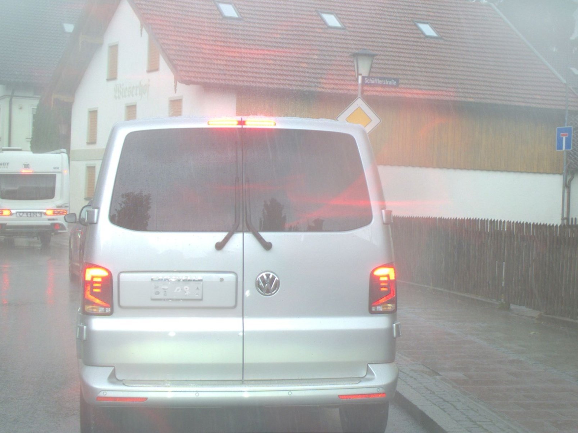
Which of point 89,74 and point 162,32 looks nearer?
point 162,32

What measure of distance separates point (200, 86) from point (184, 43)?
1.43m

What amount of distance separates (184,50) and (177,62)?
7.25 ft

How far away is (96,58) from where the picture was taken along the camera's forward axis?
46970mm

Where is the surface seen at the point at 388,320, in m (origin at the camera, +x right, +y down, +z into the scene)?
(0.55, 0.57, 6.76)

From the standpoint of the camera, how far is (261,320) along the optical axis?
667 centimetres

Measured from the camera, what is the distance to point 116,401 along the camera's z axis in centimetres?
654

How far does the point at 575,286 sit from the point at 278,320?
7.32 m

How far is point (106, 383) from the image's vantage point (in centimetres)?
643

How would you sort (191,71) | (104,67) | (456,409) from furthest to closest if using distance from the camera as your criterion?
(104,67) → (191,71) → (456,409)

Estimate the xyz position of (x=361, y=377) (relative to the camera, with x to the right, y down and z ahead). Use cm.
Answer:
(39, 87, 670)

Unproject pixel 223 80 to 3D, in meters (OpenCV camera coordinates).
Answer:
(-1.98, -4.12, 37.64)

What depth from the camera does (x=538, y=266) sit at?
14.4 m

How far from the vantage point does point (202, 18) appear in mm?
40998

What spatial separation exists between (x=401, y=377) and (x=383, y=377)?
0.31ft

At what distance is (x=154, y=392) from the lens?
655cm

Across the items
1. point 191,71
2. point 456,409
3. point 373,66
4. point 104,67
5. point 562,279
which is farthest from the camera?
point 104,67

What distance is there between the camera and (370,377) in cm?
668

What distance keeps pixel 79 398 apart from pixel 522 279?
9.25 metres

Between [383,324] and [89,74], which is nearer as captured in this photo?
[383,324]

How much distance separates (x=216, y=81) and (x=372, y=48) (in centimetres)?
715

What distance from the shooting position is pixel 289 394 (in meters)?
6.68

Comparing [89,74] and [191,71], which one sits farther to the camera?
[89,74]
